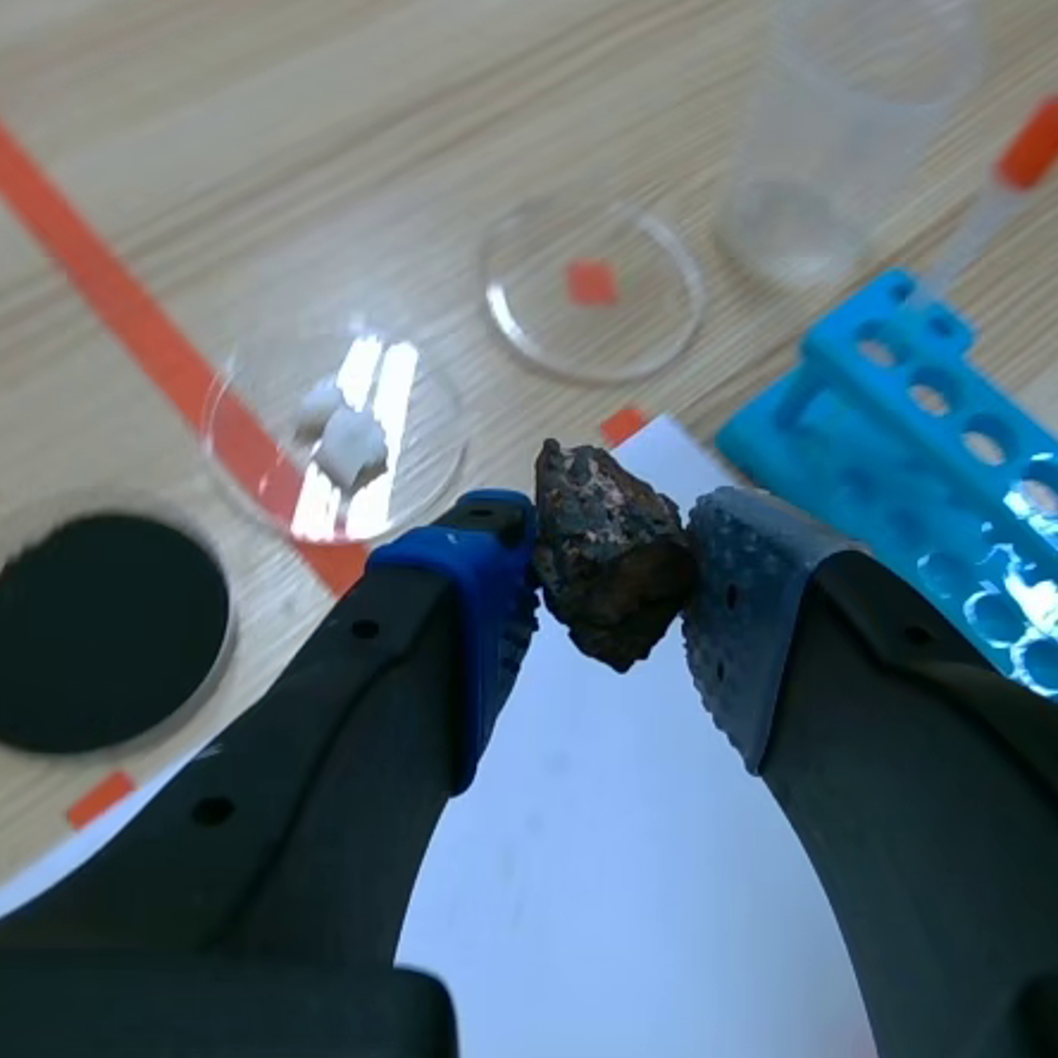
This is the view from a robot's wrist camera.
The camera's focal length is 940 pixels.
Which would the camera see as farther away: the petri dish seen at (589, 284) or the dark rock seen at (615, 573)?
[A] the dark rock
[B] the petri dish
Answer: B
